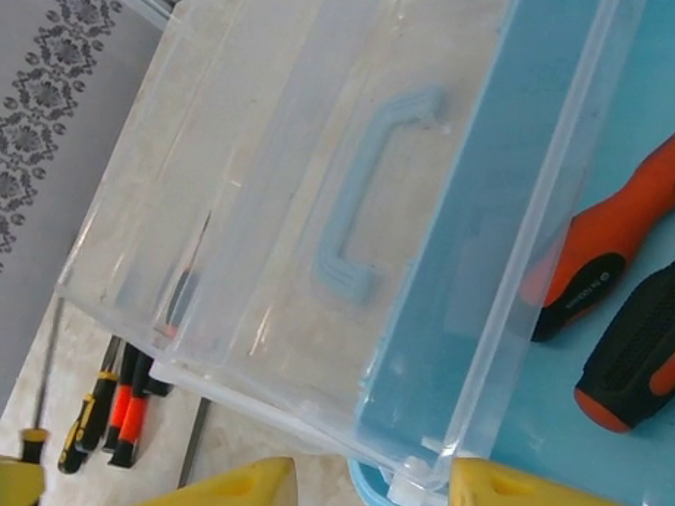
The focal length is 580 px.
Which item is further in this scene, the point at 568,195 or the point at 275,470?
the point at 568,195

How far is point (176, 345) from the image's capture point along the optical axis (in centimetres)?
18.8

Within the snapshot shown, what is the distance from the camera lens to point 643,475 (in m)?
0.19

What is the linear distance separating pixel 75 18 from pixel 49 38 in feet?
0.14

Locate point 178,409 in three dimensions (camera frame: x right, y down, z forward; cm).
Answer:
(-10.8, 10.7, 39.7)

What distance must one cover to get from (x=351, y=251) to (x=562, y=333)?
0.460ft

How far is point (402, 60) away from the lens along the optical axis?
1.222 feet

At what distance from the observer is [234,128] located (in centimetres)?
49.5

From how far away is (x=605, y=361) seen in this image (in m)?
0.19

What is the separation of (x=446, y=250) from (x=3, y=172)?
2.070 ft

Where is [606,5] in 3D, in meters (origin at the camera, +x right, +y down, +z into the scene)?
(0.076, -0.070, 0.160)

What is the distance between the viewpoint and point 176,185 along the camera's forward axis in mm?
529

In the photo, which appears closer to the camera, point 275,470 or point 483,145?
point 275,470

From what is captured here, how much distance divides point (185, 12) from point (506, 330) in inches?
25.88

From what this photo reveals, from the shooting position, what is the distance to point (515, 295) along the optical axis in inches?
5.70

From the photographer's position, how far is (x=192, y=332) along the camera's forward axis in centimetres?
19.1

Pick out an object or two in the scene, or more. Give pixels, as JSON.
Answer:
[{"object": "clear lid", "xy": [341, 160]}]

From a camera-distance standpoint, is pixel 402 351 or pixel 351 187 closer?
pixel 402 351
